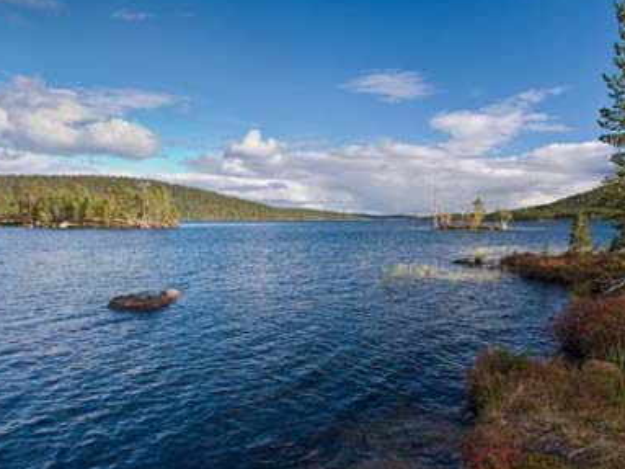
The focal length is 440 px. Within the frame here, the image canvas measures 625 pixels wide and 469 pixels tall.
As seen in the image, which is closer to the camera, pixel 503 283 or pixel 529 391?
pixel 529 391

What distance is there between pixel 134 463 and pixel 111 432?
242cm

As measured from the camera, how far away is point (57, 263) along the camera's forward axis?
205 ft

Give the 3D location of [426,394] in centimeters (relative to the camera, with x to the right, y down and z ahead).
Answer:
(438, 599, 1628)

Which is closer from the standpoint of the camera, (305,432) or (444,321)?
(305,432)

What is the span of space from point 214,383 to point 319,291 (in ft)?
72.2

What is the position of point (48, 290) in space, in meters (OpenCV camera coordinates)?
(-21.68, 4.56, 42.38)

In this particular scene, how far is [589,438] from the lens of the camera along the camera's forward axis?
379 inches

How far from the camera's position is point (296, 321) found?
29.3 m

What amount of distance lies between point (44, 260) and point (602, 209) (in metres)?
67.1

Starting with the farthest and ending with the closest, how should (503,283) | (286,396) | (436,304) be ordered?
(503,283) → (436,304) → (286,396)

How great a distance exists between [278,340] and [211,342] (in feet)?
11.3

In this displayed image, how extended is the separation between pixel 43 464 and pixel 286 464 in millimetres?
6369

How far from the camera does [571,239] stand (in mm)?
53926

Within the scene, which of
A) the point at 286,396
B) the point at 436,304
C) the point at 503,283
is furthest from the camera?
the point at 503,283

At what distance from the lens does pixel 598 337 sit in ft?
55.0

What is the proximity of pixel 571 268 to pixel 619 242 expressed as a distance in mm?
15027

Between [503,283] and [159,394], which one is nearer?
[159,394]

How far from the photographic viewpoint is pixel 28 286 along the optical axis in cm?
4418

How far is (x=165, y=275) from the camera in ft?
173

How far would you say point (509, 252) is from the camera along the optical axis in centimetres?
6807

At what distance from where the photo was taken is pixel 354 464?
38.2 feet

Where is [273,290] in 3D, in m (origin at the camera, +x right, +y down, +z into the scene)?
(-3.15, 5.03, 41.87)
